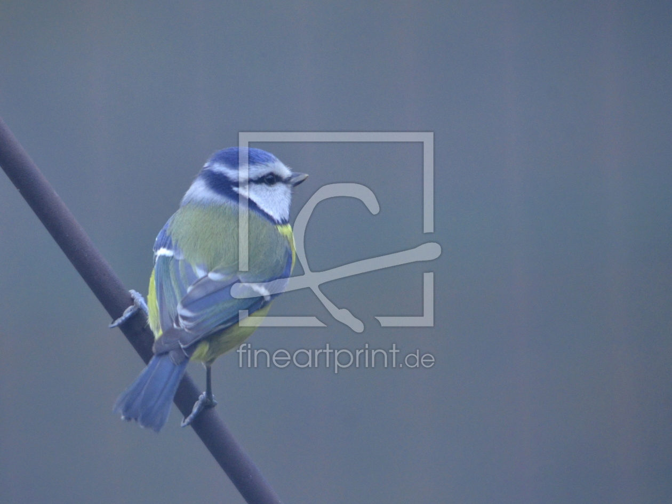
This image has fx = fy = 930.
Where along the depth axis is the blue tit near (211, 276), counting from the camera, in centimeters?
33 centimeters
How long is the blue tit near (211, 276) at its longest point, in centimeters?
11 centimeters
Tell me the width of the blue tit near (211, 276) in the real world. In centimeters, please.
5 centimeters
